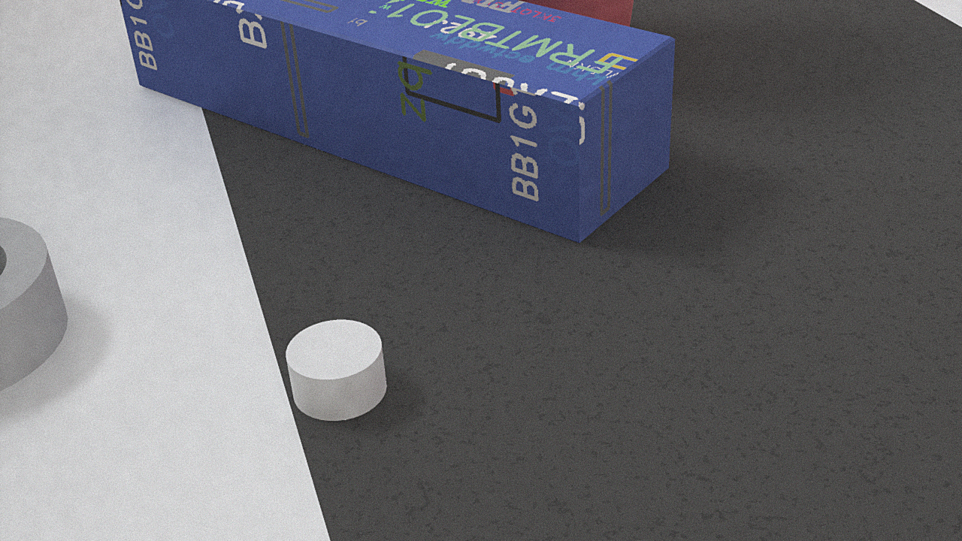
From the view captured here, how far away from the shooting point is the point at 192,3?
342 mm

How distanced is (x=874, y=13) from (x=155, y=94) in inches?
9.58

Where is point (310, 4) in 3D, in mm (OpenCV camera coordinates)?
(-48, -75, 328)

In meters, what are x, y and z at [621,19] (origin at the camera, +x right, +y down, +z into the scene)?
(0.044, -0.078, 0.363)

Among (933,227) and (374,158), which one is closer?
(933,227)

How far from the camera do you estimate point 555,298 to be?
0.901 ft

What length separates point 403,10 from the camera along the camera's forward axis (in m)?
0.321

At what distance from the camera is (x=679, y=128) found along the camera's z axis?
34.0 cm

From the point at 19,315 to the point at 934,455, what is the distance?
192 millimetres

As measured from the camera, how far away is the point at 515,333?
26.4 centimetres

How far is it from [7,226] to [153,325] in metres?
0.043

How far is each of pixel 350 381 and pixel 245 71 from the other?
139mm

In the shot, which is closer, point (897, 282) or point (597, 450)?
point (597, 450)

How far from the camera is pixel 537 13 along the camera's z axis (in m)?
0.315

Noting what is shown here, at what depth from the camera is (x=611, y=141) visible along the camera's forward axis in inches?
11.36

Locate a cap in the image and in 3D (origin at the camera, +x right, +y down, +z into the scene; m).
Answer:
[337,370], at (-0.029, 0.020, 0.239)

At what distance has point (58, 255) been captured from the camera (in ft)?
0.988

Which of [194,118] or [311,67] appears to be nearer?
[311,67]
